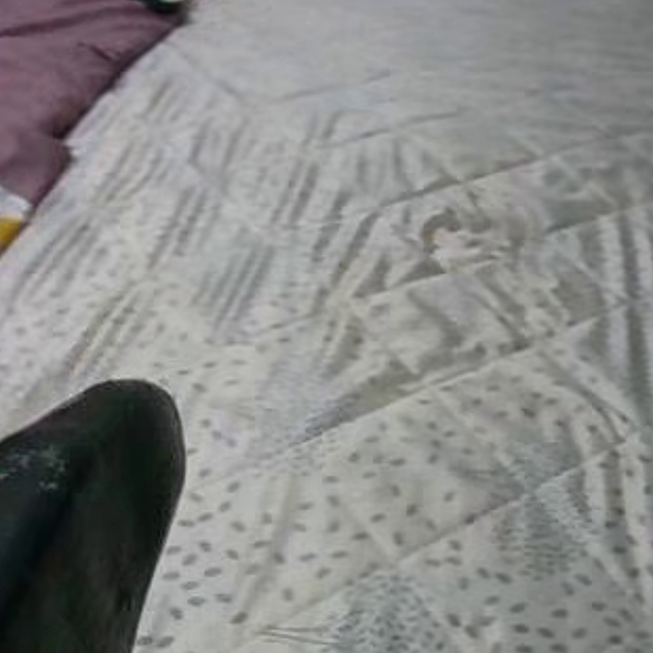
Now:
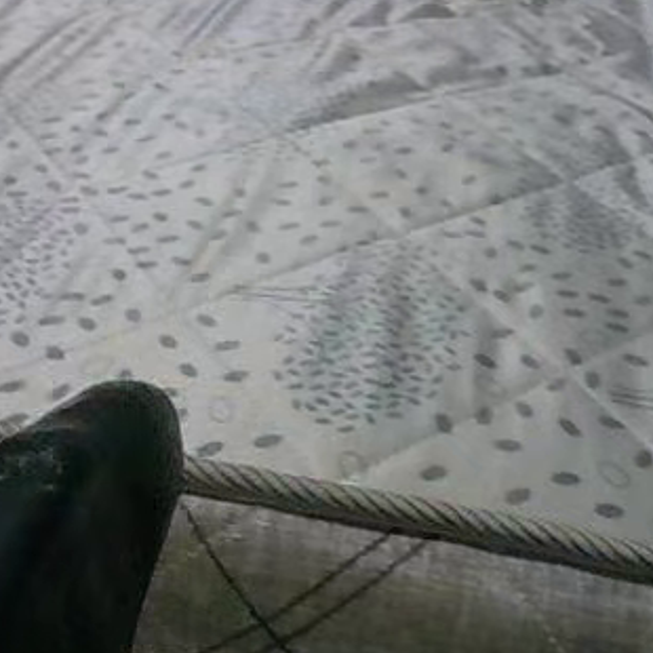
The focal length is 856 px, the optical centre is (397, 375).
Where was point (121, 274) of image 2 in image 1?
[178, 614]
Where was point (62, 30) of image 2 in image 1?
[112, 312]
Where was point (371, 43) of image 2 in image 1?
[372, 320]
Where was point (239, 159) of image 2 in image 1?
[265, 475]
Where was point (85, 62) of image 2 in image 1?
[133, 353]
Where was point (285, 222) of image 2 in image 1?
[304, 552]
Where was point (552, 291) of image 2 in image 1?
[510, 626]
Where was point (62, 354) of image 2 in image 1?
out of view
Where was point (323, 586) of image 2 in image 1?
out of view
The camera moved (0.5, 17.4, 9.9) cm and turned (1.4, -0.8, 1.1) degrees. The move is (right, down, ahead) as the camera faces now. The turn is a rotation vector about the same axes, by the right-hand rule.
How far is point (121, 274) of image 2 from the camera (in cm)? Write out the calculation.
Same point in image 1: (178, 614)
Lens distortion: small
Without the rotation = (178, 614) rotated by (-1.4, 0.8, -1.1) degrees = (194, 640)
Shift in y = 640 − 274 = 366 px
Pixels from centre = 640 − 375 = 265 px
Depth = (focal length × move down − pixels from centre × move ahead) / shift = (856 × 17.4 − 265 × 9.9) / 366 = (14894.4 − 2623.5) / 366 = 12270.9 / 366 = 33.5 cm
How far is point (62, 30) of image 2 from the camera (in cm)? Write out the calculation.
Same point in image 1: (112, 312)
Lens distortion: small
Without the rotation = (112, 312) rotated by (-1.4, 0.8, -1.1) degrees = (125, 339)
Shift in y = 339 − 30 = 309 px
Pixels from centre = 339 − 375 = -36 px
Depth = (focal length × move down − pixels from centre × move ahead) / shift = (856 × 17.4 − (-36) × 9.9) / 309 = (14894.4 − (-356.4)) / 309 = 15250.8 / 309 = 49.4 cm
